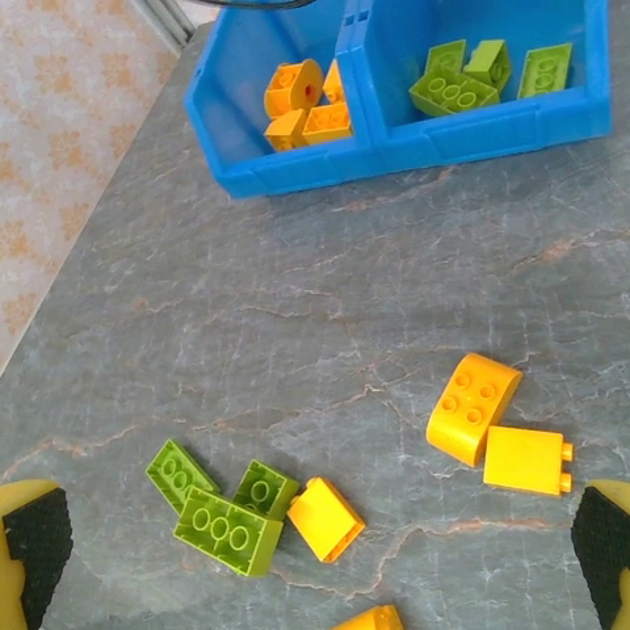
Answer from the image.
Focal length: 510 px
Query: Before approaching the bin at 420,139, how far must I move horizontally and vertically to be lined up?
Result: Move 7.1 centimeters right and 2.3 centimeters up.
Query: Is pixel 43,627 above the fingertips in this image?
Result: No.
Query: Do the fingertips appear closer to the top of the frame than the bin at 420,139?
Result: No.
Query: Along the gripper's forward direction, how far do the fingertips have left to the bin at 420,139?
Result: 30.9 centimeters more.
